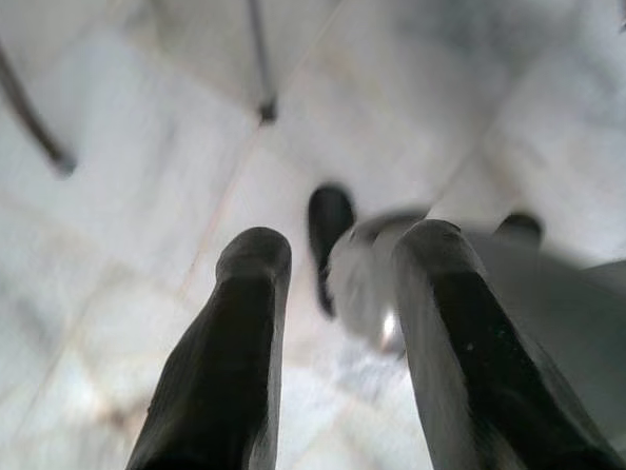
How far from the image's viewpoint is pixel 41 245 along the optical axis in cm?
59.1

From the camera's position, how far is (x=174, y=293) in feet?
1.967

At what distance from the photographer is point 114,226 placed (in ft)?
1.929

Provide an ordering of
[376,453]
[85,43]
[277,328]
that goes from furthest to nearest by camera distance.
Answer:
[376,453]
[85,43]
[277,328]

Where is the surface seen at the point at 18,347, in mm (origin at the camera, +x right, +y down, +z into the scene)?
(-420, 160, 608)

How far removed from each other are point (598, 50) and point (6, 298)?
2.881 ft

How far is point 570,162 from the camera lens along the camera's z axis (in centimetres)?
58.5

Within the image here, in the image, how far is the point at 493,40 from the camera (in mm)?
565

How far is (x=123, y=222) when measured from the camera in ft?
1.928

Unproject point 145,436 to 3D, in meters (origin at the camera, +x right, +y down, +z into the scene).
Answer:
(-0.024, 0.029, 0.062)

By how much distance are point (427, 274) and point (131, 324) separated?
0.606m

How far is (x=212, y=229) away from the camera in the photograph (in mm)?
588

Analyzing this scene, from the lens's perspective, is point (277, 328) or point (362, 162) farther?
point (362, 162)

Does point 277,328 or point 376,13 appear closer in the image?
point 277,328

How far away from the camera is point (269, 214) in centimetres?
58.7

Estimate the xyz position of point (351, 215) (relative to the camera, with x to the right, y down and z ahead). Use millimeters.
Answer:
(51, -26, 582)

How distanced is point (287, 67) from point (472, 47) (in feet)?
0.812

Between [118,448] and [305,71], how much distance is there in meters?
0.600

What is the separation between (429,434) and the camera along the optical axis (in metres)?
0.084

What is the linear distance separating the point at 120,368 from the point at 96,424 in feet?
0.307

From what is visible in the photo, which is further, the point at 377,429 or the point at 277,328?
the point at 377,429

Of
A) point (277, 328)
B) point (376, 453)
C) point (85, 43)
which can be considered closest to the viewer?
point (277, 328)

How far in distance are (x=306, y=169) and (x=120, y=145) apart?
25.1 cm
